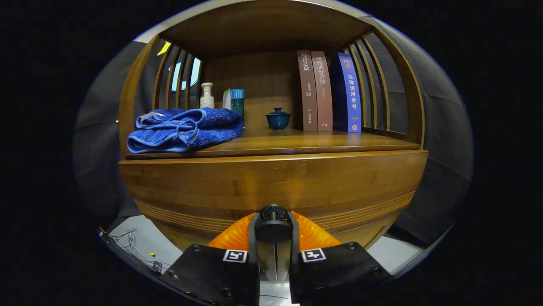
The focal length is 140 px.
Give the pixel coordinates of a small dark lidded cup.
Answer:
(278,118)

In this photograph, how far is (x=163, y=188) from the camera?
0.460 ft

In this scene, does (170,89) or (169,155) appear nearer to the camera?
(169,155)

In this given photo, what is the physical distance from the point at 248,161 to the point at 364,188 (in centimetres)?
14.4

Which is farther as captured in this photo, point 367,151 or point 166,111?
point 166,111

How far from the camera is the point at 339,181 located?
0.463 feet

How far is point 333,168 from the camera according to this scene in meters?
0.137

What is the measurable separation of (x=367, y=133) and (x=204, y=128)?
1.165 feet

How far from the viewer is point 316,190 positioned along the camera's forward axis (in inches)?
5.62

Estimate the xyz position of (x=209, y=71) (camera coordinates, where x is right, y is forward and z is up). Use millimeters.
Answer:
(-253, 393, 389)

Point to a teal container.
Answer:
[237, 100]

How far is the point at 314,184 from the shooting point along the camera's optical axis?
0.141 metres

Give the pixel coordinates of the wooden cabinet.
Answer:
(127, 127)

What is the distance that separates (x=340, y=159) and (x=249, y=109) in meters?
0.409

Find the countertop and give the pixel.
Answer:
(322, 142)

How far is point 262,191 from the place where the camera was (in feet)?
0.462

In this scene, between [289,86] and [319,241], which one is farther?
[289,86]

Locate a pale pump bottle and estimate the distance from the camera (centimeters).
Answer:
(207, 95), 32.9 centimeters

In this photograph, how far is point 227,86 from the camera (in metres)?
0.422

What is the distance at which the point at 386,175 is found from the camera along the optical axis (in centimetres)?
14.0

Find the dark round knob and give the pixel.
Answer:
(273,212)

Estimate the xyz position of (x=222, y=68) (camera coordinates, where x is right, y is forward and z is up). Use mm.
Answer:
(-199, 394, 393)

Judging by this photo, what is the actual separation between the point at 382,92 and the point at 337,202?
0.303 m
